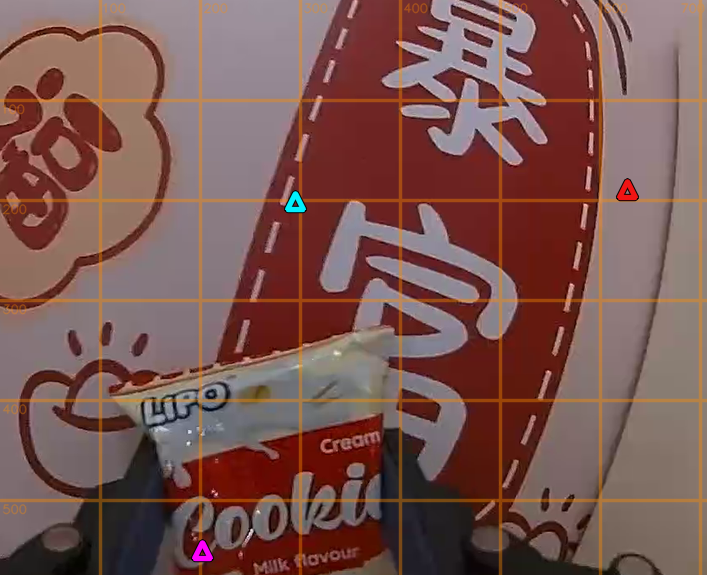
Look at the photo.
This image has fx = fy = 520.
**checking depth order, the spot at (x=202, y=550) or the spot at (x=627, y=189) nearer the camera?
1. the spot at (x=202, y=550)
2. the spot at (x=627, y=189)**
1

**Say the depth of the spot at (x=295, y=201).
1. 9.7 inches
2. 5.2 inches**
2

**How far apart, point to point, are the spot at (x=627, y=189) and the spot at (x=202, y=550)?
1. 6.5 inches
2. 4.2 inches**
1

